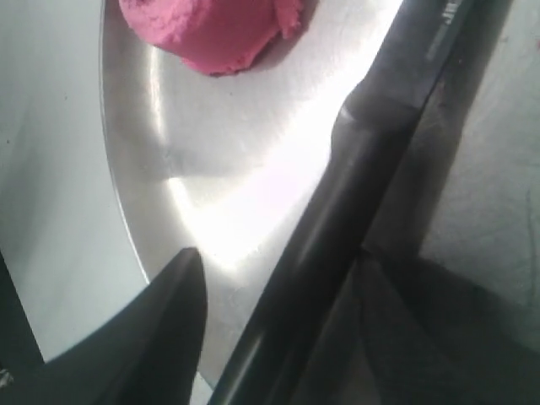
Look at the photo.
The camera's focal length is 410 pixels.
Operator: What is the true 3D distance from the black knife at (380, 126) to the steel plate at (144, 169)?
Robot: About 12.4 centimeters.
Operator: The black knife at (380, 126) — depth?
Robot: About 10.8 centimeters.
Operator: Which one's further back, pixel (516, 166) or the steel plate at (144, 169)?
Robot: The steel plate at (144, 169).
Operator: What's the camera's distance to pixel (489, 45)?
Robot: About 11.2 centimeters.
